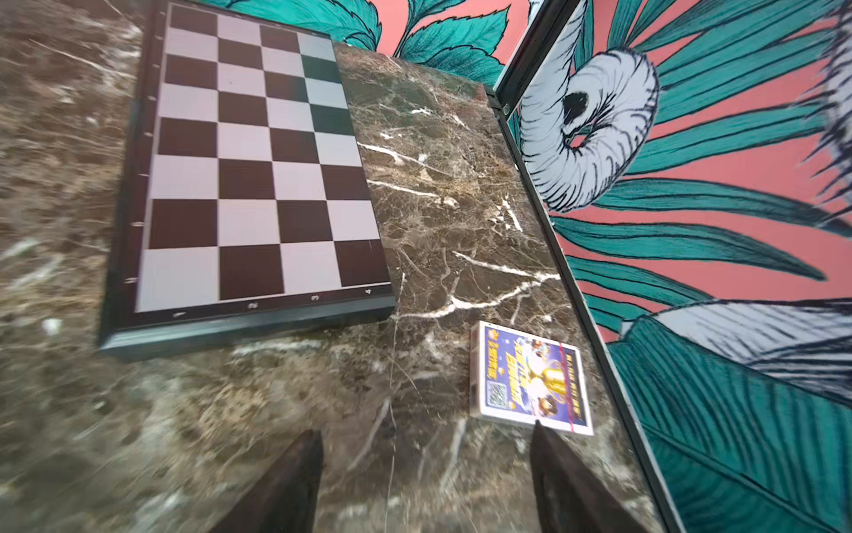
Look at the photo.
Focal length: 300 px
**Question:** Could you work out how far sideways the hand must move to line up with the checkered board seen at column 258, row 176 in cm? Use signs: + is right.
**Answer:** -10.7

**Question:** Is the card pack seen at column 530, row 378 further left than the gripper is?
**Answer:** no

**Question:** From the camera, how far is the checkered board seen at column 258, row 176 in cm?
**Answer:** 19.1

**Question:** Along the approach direction, how far must the gripper still advance to reach the card pack seen at column 530, row 378 in cm?
**Answer:** 9.6

**Question:** In the image seen by the wrist camera, must the arm shift upward or downward to aim at the checkered board seen at column 258, row 176?
**Answer:** up

